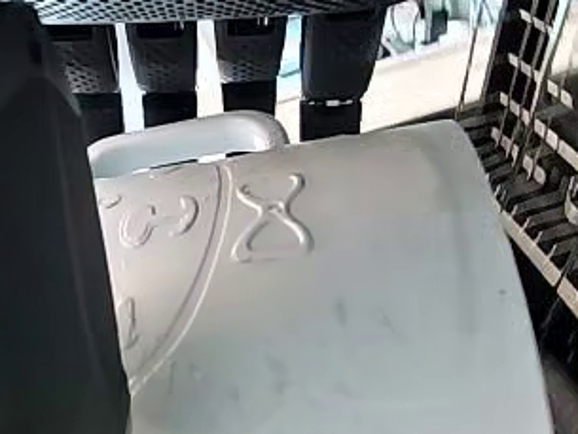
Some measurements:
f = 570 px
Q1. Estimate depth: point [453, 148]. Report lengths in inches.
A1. 3.6 in

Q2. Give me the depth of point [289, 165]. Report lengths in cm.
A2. 9.3 cm

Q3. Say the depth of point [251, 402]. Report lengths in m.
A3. 0.074 m

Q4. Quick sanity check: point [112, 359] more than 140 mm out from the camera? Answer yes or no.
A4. no

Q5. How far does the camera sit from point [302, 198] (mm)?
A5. 89 mm

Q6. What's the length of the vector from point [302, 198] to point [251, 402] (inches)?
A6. 1.2 in

